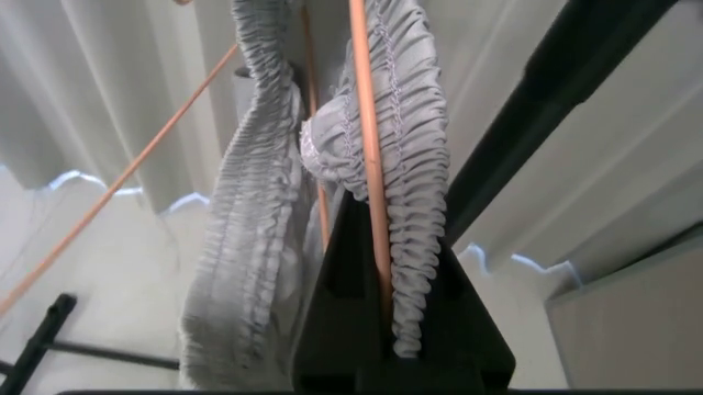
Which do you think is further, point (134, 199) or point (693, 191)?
point (134, 199)

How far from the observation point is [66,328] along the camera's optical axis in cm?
93.9

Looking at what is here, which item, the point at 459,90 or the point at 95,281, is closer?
the point at 459,90

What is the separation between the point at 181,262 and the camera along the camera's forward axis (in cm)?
110.8

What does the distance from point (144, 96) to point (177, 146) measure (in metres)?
0.196

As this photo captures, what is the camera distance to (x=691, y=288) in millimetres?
878

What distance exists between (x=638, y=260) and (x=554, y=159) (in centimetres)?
51.2

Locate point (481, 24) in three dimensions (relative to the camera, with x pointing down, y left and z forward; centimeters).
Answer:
(-33.9, -26.0, 68.6)

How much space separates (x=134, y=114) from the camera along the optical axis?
35.46 inches

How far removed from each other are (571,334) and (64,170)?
178.2cm

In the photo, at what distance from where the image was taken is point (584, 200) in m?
1.078

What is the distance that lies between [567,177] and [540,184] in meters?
0.071

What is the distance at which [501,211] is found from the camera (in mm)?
1138

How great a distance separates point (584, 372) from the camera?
1.088 m

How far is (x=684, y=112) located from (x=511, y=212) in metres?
0.486

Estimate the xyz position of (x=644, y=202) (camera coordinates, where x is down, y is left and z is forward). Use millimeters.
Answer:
(15, -897, 1054)

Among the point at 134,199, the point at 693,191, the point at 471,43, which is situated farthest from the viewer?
the point at 134,199

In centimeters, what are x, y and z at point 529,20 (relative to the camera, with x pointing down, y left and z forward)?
(-34.3, -35.1, 67.5)

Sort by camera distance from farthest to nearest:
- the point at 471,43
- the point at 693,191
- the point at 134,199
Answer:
the point at 134,199
the point at 693,191
the point at 471,43

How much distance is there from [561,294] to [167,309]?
1358 millimetres

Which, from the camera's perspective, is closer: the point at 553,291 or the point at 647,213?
the point at 647,213

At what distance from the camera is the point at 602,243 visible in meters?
1.210

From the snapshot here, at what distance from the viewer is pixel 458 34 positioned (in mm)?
705
